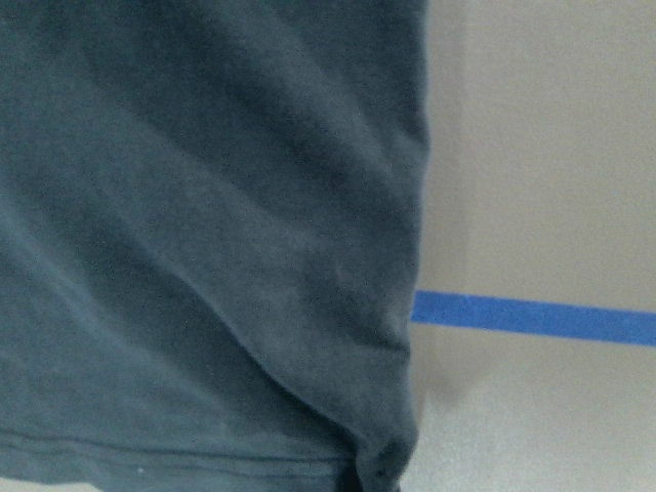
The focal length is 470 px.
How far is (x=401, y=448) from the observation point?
0.132 meters

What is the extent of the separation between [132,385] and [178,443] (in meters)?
0.024

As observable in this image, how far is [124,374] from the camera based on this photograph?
0.145 meters

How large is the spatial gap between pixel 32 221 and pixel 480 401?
0.134 metres

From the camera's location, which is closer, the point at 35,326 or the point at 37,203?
the point at 37,203

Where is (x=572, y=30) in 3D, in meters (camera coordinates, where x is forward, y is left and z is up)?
(0.108, -0.055, 0.049)

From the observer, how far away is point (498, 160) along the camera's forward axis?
0.118 meters

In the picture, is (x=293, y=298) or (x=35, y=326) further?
(x=35, y=326)

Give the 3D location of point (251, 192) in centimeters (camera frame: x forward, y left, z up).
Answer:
(11.9, 2.0, 1.3)

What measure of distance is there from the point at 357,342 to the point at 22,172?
98 millimetres

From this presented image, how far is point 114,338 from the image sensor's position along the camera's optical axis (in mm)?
135

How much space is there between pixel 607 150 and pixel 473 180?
0.032 meters

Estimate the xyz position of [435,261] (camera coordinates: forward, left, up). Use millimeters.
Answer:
(127, -28, -5)

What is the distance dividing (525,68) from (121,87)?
0.097 m

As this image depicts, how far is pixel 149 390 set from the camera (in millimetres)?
144

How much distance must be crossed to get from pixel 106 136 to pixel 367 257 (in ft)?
0.237

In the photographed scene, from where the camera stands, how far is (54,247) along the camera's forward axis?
0.418ft

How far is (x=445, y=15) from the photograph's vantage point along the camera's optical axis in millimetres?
110

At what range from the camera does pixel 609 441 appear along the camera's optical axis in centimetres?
13.8

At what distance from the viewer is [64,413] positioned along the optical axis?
6.06 inches

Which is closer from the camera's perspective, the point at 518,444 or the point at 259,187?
the point at 259,187
